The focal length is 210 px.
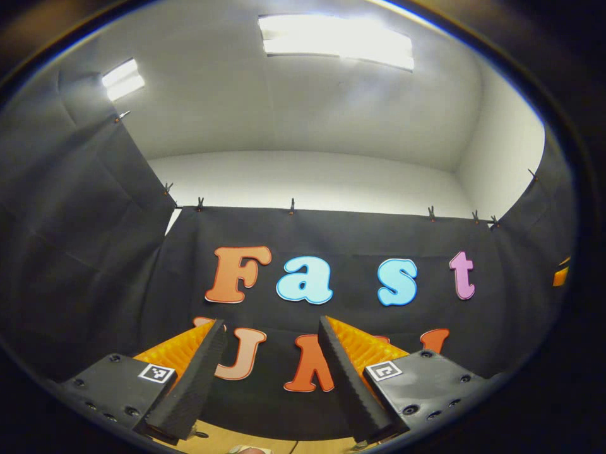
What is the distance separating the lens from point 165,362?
0.059 m

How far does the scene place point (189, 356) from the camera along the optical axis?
0.071 m

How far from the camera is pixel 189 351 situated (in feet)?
0.248

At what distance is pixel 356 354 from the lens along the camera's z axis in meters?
0.083

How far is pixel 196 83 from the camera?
1.095m

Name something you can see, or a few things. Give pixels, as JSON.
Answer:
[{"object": "white wall", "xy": [306, 180]}, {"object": "black cloth wall", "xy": [54, 252]}]
